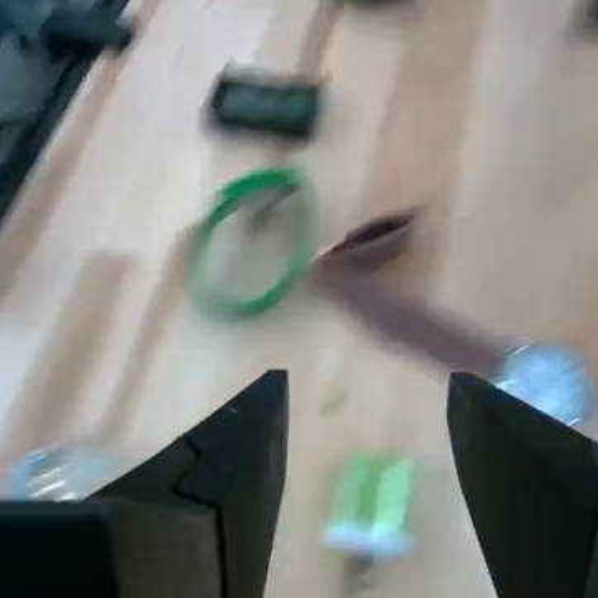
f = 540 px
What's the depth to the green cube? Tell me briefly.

Roughly 0.199 meters from the viewpoint.

